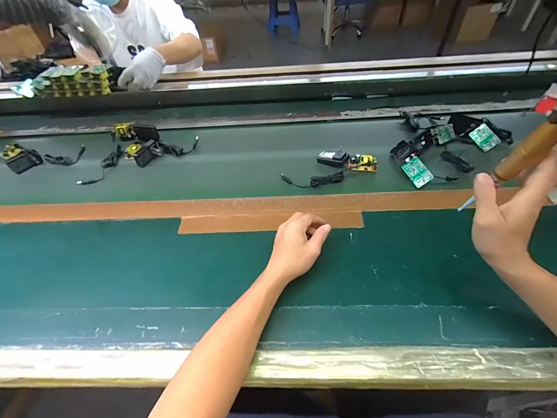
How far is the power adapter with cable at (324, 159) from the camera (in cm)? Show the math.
Endpoints: (280, 176), (375, 157)
Actual size ≈ 22.2 cm
Size in the image = √((375 − 280)² + (176 − 157)²) = 97 px
Focal length ≈ 270 px
Distance from the camera = focal length × actual size / size in the image = 270 × 22.2 / 97 = 61.8 cm
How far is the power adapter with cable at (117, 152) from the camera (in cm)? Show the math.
Endpoints: (76, 182), (155, 128)
Actual size ≈ 25.7 cm
Size in the image = √((155 − 76)² + (182 − 128)²) = 96 px
Distance from the camera = focal length × actual size / size in the image = 270 × 25.7 / 96 = 72.3 cm
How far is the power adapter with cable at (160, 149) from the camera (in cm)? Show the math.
Endpoints: (124, 156), (198, 144)
Actual size ≈ 19.7 cm
Size in the image = √((198 − 124)² + (156 − 144)²) = 75 px
Distance from the camera = focal length × actual size / size in the image = 270 × 19.7 / 75 = 70.9 cm
